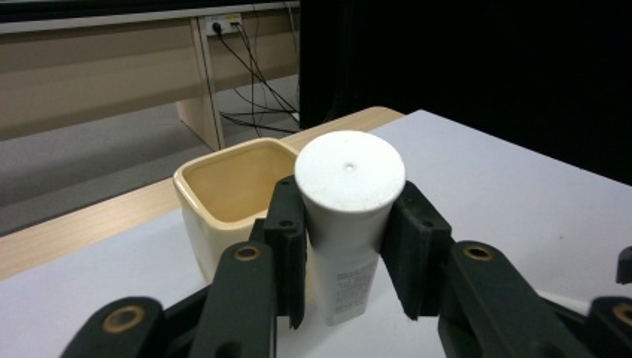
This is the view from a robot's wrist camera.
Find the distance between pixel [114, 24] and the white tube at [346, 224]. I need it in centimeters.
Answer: 154.6
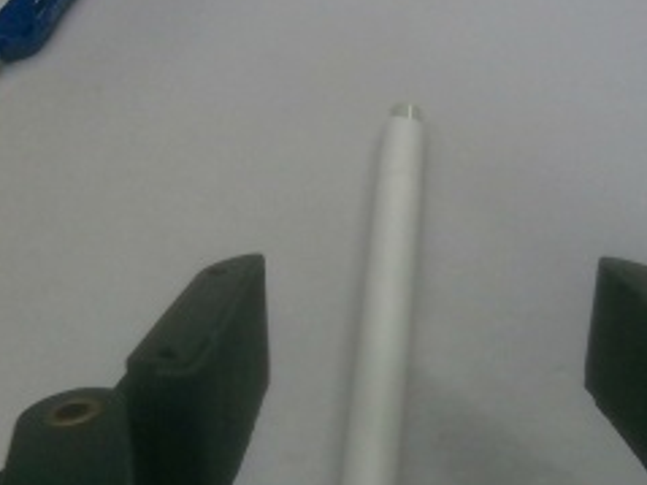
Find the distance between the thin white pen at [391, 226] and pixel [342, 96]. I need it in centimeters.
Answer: 5.7
